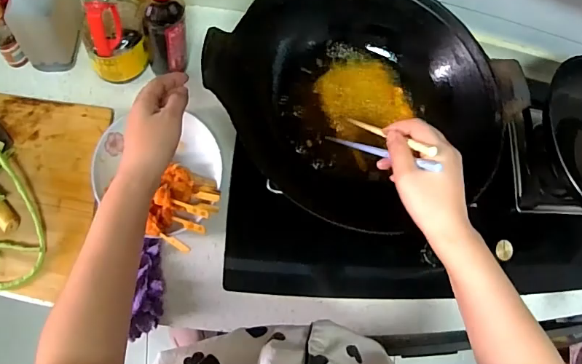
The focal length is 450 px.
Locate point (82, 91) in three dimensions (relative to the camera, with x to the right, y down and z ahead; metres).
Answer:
(-0.336, -0.134, 0.649)

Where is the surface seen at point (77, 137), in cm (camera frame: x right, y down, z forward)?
(-32.2, -5.9, 61.7)

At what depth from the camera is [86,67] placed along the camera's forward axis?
66.2 centimetres

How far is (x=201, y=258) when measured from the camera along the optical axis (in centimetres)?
62.2

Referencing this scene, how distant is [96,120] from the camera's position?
62.7cm

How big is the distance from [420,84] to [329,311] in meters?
0.36

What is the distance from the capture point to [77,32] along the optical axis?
0.61 meters

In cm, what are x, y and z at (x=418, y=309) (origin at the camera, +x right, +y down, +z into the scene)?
(19.4, 20.3, 66.0)

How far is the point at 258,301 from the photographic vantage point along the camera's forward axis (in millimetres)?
618

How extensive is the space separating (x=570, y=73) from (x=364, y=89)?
0.44m

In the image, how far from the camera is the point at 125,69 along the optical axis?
0.64 metres

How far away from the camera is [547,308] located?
0.70 metres

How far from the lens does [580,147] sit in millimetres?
695

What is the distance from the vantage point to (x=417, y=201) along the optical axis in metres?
0.39
